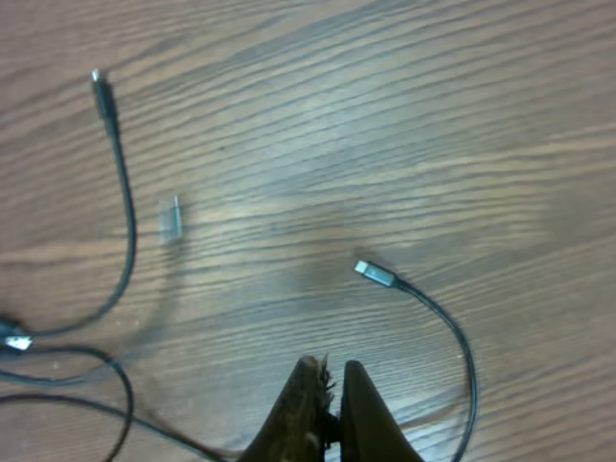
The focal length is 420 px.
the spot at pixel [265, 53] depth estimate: 28.6 cm
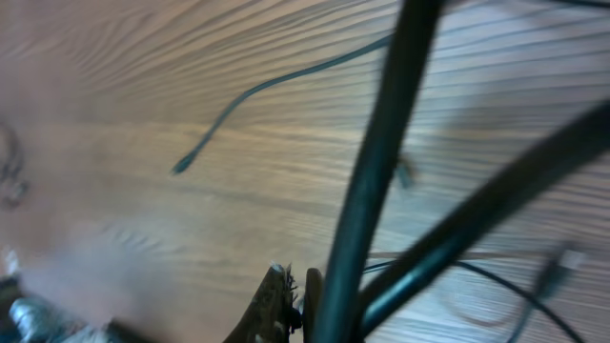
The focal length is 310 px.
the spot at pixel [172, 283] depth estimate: 44.2 cm
